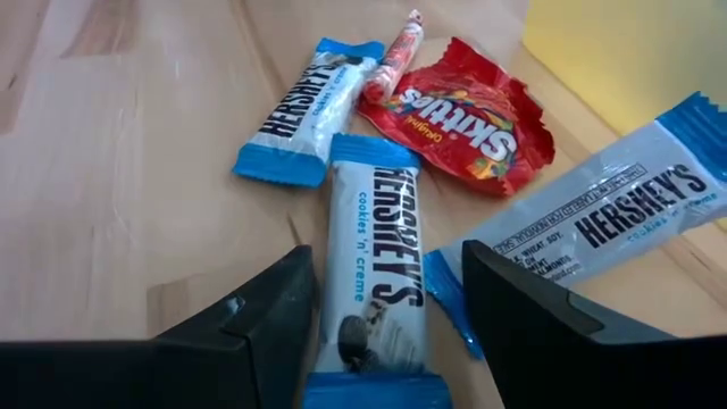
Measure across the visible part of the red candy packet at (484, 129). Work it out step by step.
True size: about 7.3 cm
Opposite edges: (405, 75), (539, 167)
Size in the image = sqrt((539 - 405)^2 + (167 - 75)^2) = 163 px
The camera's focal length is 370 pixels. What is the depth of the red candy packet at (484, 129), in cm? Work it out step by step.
Distance from the camera = focal length * true size / size in the image = 370 * 7.3 / 163 = 16.6 cm
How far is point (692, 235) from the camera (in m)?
0.13
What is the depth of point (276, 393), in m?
0.07
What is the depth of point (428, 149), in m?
0.14
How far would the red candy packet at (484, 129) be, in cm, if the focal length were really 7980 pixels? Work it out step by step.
Distance from the camera = focal length * true size / size in the image = 7980 * 7.3 / 163 = 357.4 cm
